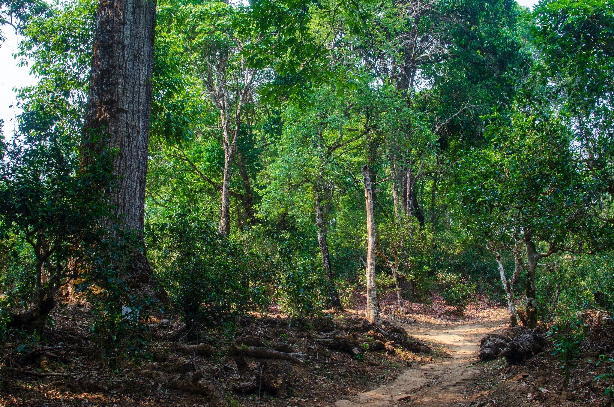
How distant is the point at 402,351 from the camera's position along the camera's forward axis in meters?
9.79

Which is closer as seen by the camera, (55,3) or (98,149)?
(98,149)

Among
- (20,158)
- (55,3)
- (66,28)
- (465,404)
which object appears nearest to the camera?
(20,158)

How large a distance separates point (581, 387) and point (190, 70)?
13075 mm

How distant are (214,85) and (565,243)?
54.9 ft

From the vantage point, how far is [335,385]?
6.49 metres

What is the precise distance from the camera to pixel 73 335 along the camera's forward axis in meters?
4.91

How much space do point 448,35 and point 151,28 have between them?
16457 millimetres

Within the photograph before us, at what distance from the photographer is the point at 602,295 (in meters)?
6.46

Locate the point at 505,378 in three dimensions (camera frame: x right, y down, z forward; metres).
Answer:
(2.99, 2.62, 6.03)

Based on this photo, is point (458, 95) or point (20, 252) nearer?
point (20, 252)

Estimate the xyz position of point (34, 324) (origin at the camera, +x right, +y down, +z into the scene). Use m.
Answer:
(-2.85, 1.26, 4.19)

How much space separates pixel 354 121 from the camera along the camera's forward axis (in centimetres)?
1266

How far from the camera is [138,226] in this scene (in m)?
6.47

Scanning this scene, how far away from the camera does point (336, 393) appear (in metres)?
6.19

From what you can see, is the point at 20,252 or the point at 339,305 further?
the point at 339,305

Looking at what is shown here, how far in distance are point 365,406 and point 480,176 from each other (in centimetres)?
410

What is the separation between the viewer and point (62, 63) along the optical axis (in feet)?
32.0

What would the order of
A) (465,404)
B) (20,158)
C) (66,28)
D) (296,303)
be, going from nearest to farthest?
(20,158) < (465,404) < (296,303) < (66,28)

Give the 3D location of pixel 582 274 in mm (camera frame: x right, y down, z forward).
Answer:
(6232, 1607, 9086)

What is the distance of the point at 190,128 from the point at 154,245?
13.8 m

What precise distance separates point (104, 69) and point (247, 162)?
15684 millimetres

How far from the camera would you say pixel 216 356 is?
5.65 metres
